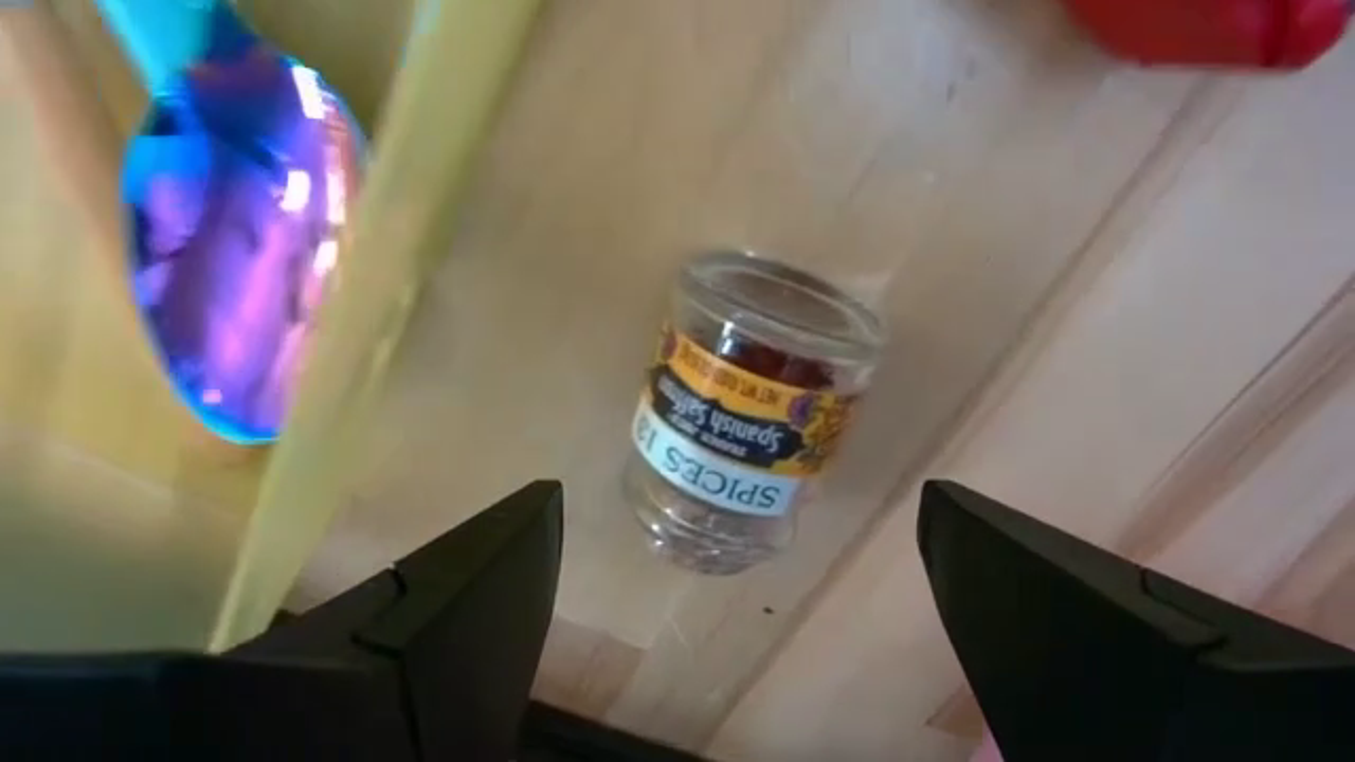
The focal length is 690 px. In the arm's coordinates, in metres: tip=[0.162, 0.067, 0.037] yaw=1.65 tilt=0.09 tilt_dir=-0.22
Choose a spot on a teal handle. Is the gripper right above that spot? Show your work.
Teal handle: at (149, 34)
Where the gripper would land: (743, 467)
Offset right in the picture ~ -0.102 m
Offset up in the picture ~ 0.069 m
Picture right, in the arm's axes = (cos(yaw), sin(yaw)) = (cos(1.65), sin(1.65)) = (-0.079, 0.997)
Picture up, in the arm's axes = (-sin(yaw), cos(yaw)) = (-0.997, -0.079)
Move = offset right * picture right + offset up * picture up = -0.102 * (-0.079, 0.997) + 0.069 * (-0.997, -0.079) = (-0.061, -0.107) m
New position = tip + move = (0.162, 0.067) + (-0.061, -0.107) = (0.101, -0.040) m
Length of the move = sqrt((-0.061)**2 + (-0.107)**2) = 0.123 m
Lined up (within 0.02 m)? 0.123 >= 0.02, so no
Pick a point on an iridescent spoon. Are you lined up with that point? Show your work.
Iridescent spoon: at (242, 166)
Where the gripper would land: (743, 467)
Offset right in the picture ~ -0.081 m
Offset up in the picture ~ 0.050 m
Picture right, in the arm's axes = (cos(yaw), sin(yaw)) = (cos(1.65), sin(1.65)) = (-0.079, 0.997)
Picture up, in the arm's axes = (-sin(yaw), cos(yaw)) = (-0.997, -0.079)
Move = offset right * picture right + offset up * picture up = -0.081 * (-0.079, 0.997) + 0.050 * (-0.997, -0.079) = (-0.043, -0.085) m
New position = tip + move = (0.162, 0.067) + (-0.043, -0.085) = (0.119, -0.018) m
Length of the move = sqrt((-0.043)**2 + (-0.085)**2) = 0.095 m
Lined up (within 0.02 m)? 0.095 >= 0.02, so no
